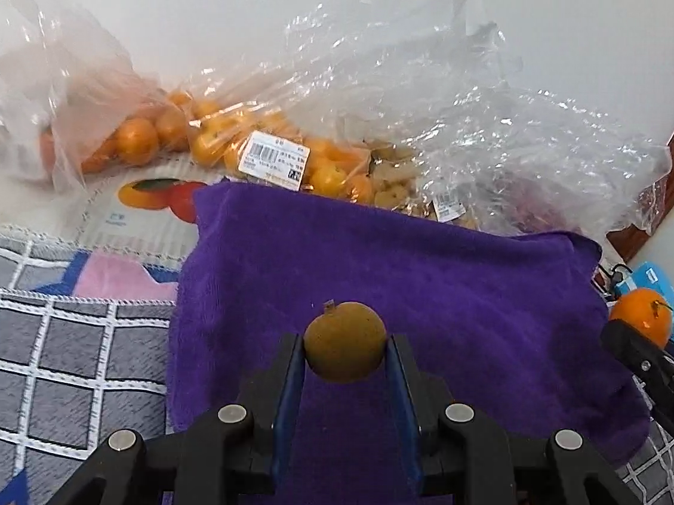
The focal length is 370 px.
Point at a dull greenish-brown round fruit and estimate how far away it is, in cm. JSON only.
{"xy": [344, 343], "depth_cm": 11.1}
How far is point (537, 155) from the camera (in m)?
0.293
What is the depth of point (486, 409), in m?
0.211
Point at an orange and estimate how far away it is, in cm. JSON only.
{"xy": [135, 139], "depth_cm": 25.8}
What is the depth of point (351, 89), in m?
0.292
